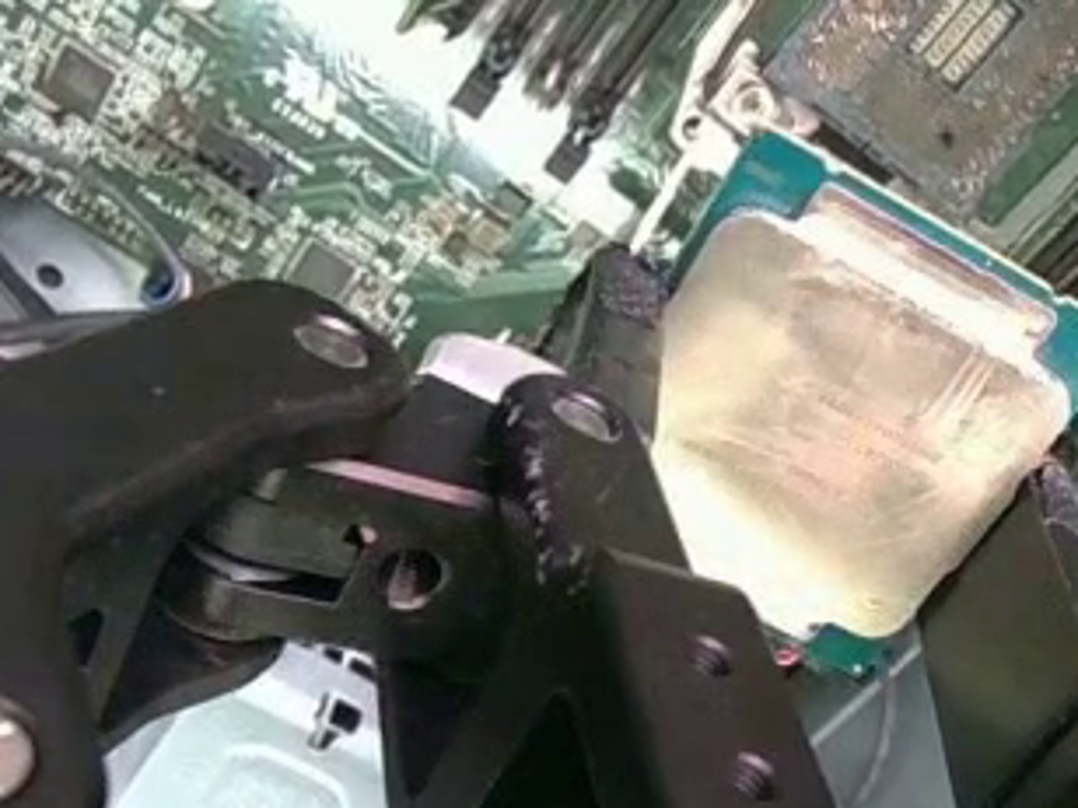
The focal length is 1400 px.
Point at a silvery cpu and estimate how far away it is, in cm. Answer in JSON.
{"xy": [862, 442], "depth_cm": 14.5}
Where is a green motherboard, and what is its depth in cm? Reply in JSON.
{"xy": [313, 36], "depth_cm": 26.6}
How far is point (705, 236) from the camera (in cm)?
13.5
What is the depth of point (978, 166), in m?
0.275
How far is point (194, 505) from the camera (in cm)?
8.9
